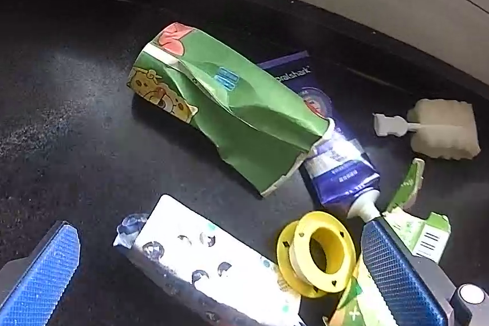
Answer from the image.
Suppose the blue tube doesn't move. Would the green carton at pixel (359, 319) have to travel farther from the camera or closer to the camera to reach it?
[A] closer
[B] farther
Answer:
B
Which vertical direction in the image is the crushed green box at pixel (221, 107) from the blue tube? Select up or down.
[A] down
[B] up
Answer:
B
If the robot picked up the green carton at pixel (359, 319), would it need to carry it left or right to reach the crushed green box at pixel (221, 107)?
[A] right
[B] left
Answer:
B
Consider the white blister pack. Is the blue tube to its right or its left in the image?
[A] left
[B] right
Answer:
B
